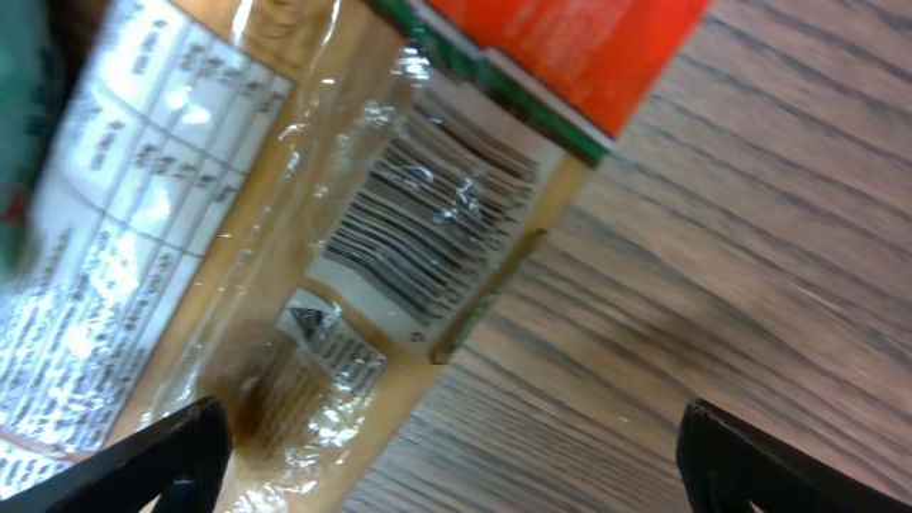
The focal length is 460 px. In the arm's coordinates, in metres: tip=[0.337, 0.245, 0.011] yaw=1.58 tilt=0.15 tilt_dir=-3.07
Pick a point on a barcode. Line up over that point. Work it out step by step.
Barcode: at (425, 230)
Going straight down, the gripper lands at: (452, 379)
Offset right in the image ≈ -0.005 m
Offset up in the image ≈ 0.038 m
Image right, in the arm's axes = (cos(yaw), sin(yaw)) = (cos(1.58), sin(1.58)) = (-0.009, 1.000)
Image up, in the arm's axes = (-sin(yaw), cos(yaw)) = (-1.000, -0.009)
Move = offset right × image right + offset up × image up = -0.005 × (-0.009, 1.000) + 0.038 × (-1.000, -0.009) = (-0.038, -0.005) m
New position = tip + move = (0.337, 0.245) + (-0.038, -0.005) = (0.299, 0.240) m
Distance to move = √((-0.038)² + (-0.005)²) = 0.038 m
Lined up before moving (within 0.02 m)? 0.038 ≥ 0.02, so no
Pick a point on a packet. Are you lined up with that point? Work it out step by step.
Packet: at (328, 156)
Going straight down, the gripper lands at: (452, 379)
Offset right in the image ≈ -0.025 m
Offset up in the image ≈ 0.053 m
Image right, in the arm's axes = (cos(yaw), sin(yaw)) = (cos(1.58), sin(1.58)) = (-0.009, 1.000)
Image up, in the arm's axes = (-sin(yaw), cos(yaw)) = (-1.000, -0.009)
Move = offset right × image right + offset up × image up = -0.025 × (-0.009, 1.000) + 0.053 × (-1.000, -0.009) = (-0.053, -0.025) m
New position = tip + move = (0.337, 0.245) + (-0.053, -0.025) = (0.284, 0.220) m
Distance to move = √((-0.053)² + (-0.025)²) = 0.059 m
Lined up (within 0.02 m)? 0.059 ≥ 0.02, so no
